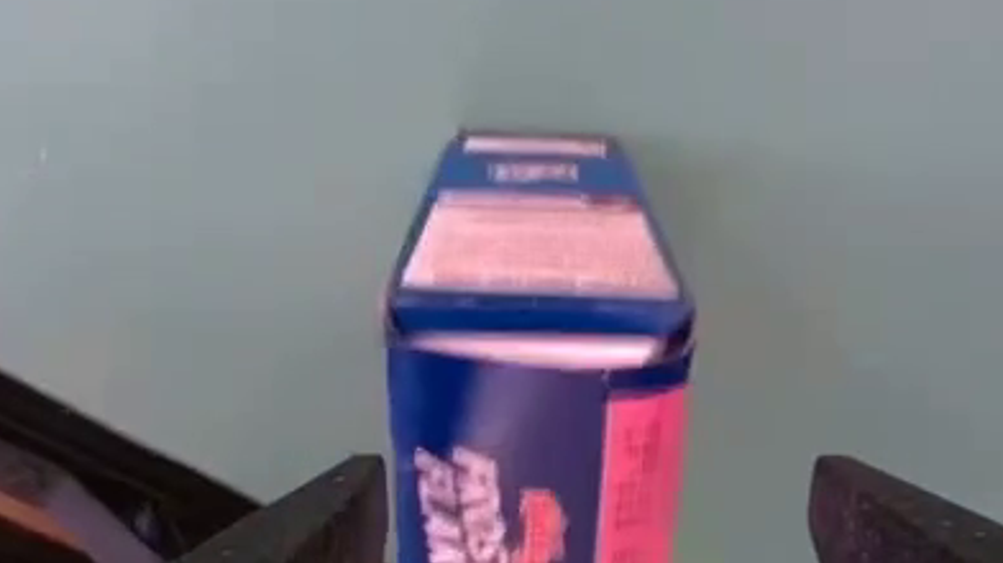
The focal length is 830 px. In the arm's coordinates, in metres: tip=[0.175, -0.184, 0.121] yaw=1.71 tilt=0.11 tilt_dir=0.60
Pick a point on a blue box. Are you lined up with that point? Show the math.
Blue box: at (536, 428)
Spot straight below the gripper: (603, 490)
Gap right in the image ≈ -0.009 m
Gap up in the image ≈ 0.010 m
Image right, in the arm's axes = (cos(yaw), sin(yaw)) = (cos(1.71), sin(1.71)) = (-0.139, 0.990)
Image up, in the arm's axes = (-sin(yaw), cos(yaw)) = (-0.990, -0.139)
Move = gap right · image right + gap up · image up = -0.009 · (-0.139, 0.990) + 0.010 · (-0.990, -0.139) = (-0.009, -0.010) m
Target = tip + move = (0.175, -0.184) + (-0.009, -0.010) = (0.166, -0.194) m
Distance to move = √((-0.009)² + (-0.010)²) = 0.013 m
Lined up (within 0.02 m)? 0.013 < 0.02, so yes
